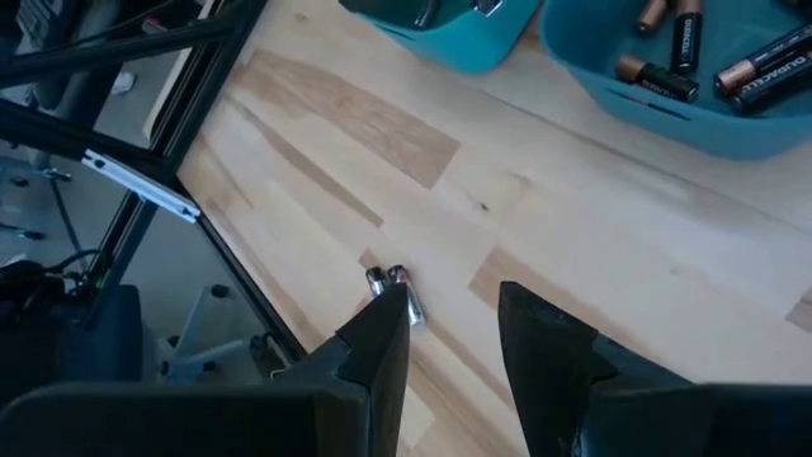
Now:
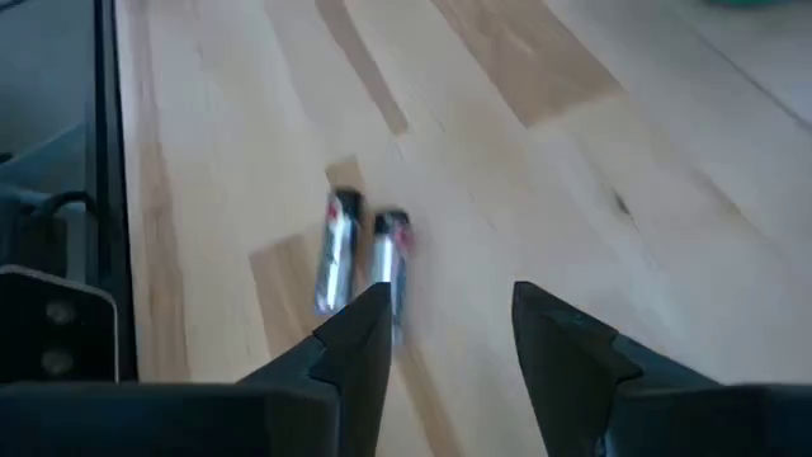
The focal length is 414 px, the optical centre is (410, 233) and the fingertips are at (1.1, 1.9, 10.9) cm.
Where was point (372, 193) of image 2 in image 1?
[383, 264]
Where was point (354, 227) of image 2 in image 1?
[383, 284]
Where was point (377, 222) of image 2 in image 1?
[389, 276]
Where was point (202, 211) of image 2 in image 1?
[319, 311]
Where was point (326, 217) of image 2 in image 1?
[370, 286]
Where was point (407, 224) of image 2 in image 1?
[403, 270]
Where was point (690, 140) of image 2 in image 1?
[499, 155]
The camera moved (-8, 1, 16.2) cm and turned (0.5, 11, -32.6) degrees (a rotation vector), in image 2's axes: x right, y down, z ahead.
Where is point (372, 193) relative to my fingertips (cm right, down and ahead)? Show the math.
Match in image 1: (383, 264)
Lens distortion: small
Without the rotation = (383, 264) rotated by (-0.5, -11, 32.6) degrees = (291, 226)
Disparity in x = 291 - 372 = -81 px
Pixels from centre = 291 - 410 = -119 px
Depth = (focal length * move right - pixels from centre * move ahead) / disparity = (414 * (-8) - (-119) * 16.2) / (-81) = (-3312 - (-1927.8)) / (-81) = -1384.2 / (-81) = 17.1 cm
Right of the camera = (x - centre x) * depth / focal length = (372 - 410) * 17.1 / 414 = -1.6 cm
Down from the camera = (y - centre y) * depth / focal length = (193 - 233) * 17.1 / 414 = -1.7 cm
Offset = (right, down, depth) - fingertips = (-1.6, -1.7, 17.1) - (1.1, 1.9, 10.9) = (-2.7, -3.6, 6.2) cm
Would the fingertips close on that exact spot? no
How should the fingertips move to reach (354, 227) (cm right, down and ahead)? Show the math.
Match in image 1: (383, 284)
Lens distortion: small
Without the rotation = (383, 284) rotated by (-0.5, -11, 32.6) degrees = (280, 243)
Disparity in x = 280 - 354 = -74 px
Pixels from centre = 280 - 410 = -130 px
Depth = (focal length * move right - pixels from centre * move ahead) / disparity = (414 * (-8) - (-130) * 16.2) / (-74) = (-3312 - (-2106)) / (-74) = -1206 / (-74) = 16.3 cm
Right of the camera = (x - centre x) * depth / focal length = (354 - 410) * 16.3 / 414 = -2.2 cm
Down from the camera = (y - centre y) * depth / focal length = (227 - 233) * 16.3 / 414 = -0.2 cm
Offset = (right, down, depth) - fingertips = (-2.2, -0.2, 16.3) - (1.1, 1.9, 10.9) = (-3.3, -2.1, 5.4) cm
Would the fingertips close on that exact spot? no
